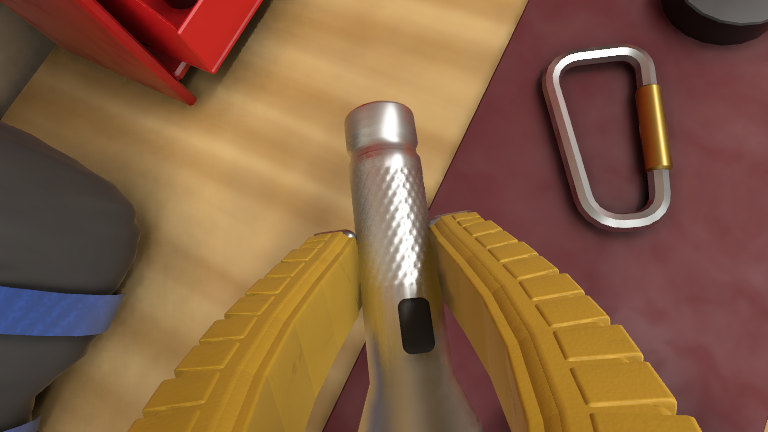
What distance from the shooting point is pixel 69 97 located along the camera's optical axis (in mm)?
337

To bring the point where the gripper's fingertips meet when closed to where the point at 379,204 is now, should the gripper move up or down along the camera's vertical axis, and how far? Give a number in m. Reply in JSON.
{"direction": "up", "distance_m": 0.021}

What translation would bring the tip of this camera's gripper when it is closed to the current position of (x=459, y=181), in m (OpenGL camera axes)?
(0.042, 0.038, -0.102)

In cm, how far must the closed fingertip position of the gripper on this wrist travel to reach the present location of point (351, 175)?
3.7

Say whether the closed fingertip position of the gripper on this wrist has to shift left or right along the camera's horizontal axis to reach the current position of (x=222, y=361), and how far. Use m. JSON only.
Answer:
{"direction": "left", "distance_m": 0.041}

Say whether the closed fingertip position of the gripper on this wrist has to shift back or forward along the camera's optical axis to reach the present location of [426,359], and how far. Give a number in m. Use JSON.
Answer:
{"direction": "back", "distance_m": 0.027}

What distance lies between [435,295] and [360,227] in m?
0.04

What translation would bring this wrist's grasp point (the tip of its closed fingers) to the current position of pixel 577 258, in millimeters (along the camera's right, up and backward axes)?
(106, -8, -80)

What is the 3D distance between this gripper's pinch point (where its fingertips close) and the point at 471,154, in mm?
130

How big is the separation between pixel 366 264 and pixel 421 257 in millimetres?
20

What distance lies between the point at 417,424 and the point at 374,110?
0.368 ft

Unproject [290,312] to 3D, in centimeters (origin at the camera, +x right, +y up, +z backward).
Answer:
(-2.5, -2.6, -11.6)

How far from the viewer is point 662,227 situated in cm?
24.5

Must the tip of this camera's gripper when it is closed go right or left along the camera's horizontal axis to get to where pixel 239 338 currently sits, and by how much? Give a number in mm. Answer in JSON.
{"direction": "left", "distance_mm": 40}

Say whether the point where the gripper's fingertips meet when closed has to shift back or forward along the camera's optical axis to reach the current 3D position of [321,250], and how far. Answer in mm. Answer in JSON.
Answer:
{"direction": "back", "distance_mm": 19}

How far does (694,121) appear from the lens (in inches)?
10.22

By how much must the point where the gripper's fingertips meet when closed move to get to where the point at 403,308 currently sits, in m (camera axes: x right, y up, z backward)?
(0.001, -0.014, 0.026)

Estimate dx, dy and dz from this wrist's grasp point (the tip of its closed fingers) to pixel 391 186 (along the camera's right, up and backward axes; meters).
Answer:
(-0.002, 0.028, 0.009)

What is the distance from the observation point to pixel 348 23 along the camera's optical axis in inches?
12.58

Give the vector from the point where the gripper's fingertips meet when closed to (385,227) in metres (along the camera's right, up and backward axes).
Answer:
(-0.005, 0.013, 0.013)
